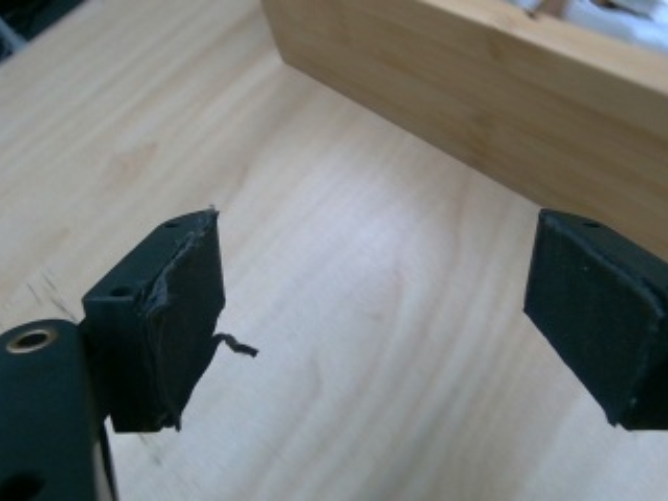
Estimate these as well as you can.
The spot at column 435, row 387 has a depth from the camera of 16.6 cm.
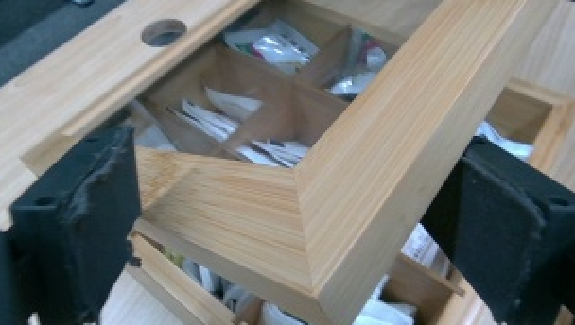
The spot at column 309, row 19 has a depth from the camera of 32.0 cm.
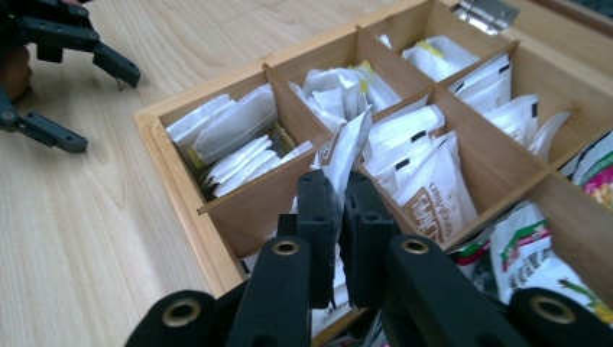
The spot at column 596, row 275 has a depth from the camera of 14.1 cm.
